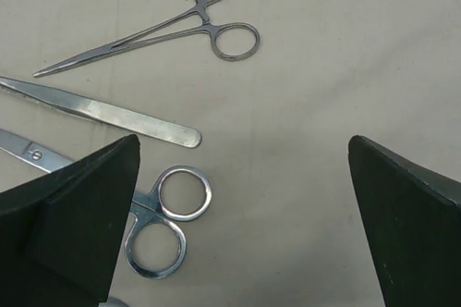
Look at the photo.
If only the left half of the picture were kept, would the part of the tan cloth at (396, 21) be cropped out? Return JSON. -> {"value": "yes"}
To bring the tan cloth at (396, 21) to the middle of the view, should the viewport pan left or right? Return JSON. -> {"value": "right"}
